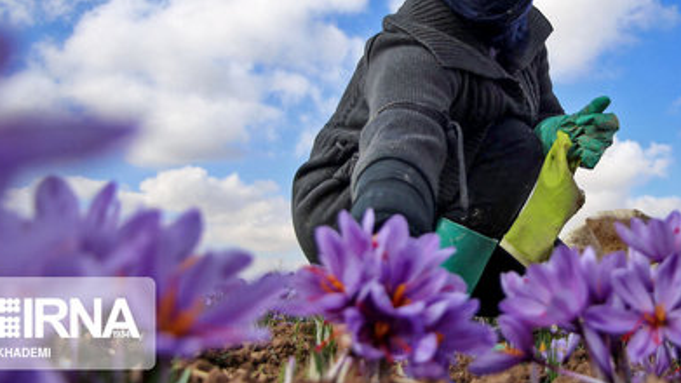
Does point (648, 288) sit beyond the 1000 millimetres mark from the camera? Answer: no
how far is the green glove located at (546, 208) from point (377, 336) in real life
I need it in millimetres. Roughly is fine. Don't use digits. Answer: seven hundred sixty-eight millimetres
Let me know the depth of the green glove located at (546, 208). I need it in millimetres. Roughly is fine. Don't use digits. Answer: one thousand three hundred ninety-seven millimetres
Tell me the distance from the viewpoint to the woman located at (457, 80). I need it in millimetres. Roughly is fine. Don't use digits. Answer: one thousand three hundred sixty-two millimetres
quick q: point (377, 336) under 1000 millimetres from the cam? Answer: yes
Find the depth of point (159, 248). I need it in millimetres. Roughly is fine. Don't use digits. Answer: five hundred twenty-nine millimetres
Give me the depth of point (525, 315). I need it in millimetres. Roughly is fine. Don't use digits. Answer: six hundred sixty-nine millimetres
